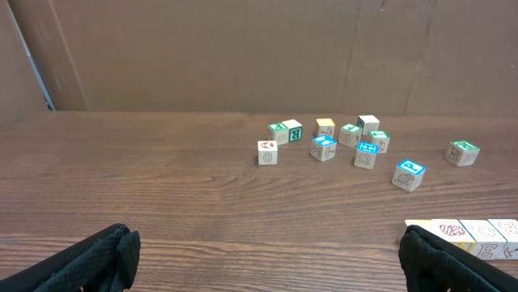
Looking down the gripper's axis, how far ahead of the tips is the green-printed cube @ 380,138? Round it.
Around 0.34 m
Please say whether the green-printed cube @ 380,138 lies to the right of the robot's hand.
Yes
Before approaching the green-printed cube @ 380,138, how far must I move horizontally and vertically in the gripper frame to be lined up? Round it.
Right: 0.21 m, then down: 0.11 m
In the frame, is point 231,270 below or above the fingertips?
Below
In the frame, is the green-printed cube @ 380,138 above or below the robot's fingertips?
Above
